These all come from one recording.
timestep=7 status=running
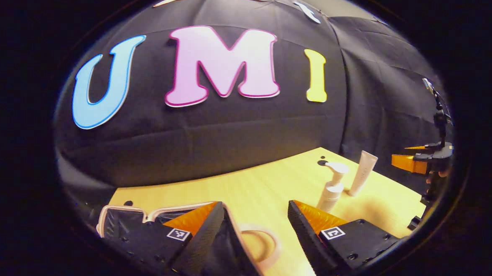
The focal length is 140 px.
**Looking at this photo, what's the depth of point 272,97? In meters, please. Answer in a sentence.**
That's 0.446 m.

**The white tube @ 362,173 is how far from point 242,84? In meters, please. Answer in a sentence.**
I get 0.487 m.

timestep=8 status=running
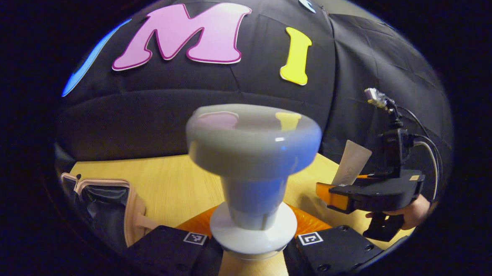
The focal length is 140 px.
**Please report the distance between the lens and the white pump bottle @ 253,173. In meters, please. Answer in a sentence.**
It's roughly 0.042 m from the lens.

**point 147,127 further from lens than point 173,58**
yes

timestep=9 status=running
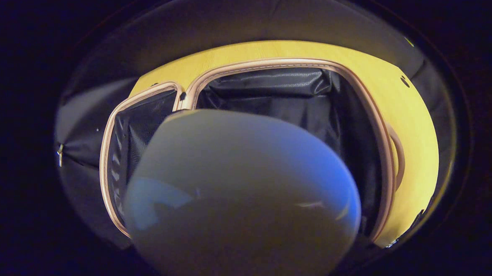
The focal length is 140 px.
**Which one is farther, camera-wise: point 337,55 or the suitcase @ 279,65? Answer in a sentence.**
Point 337,55 is the more distant one.

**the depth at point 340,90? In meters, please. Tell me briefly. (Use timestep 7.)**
0.589 m or so.

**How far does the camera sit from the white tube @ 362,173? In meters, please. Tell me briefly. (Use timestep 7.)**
Somewhere near 0.271 m.

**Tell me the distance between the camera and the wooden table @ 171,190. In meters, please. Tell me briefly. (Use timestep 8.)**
0.270 m, roughly.

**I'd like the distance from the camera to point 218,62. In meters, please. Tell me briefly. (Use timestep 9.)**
Roughly 0.267 m from the viewpoint.

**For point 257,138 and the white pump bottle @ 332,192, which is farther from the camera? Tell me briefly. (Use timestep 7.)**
Point 257,138, I'd say.

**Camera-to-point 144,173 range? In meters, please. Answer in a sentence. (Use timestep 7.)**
The camera is 0.358 m from point 144,173.

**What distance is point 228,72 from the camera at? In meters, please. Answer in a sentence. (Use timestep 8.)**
The camera is 0.341 m from point 228,72.

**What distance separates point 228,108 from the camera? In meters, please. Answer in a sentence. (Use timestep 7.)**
I'd estimate 0.397 m.

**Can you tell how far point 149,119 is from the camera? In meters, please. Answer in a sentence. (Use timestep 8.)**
The depth is 0.294 m.

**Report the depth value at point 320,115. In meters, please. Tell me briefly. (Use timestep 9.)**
Estimated at 0.184 m.

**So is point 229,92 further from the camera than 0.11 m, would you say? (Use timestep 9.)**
yes

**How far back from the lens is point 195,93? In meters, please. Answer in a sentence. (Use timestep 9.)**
Its depth is about 0.162 m.

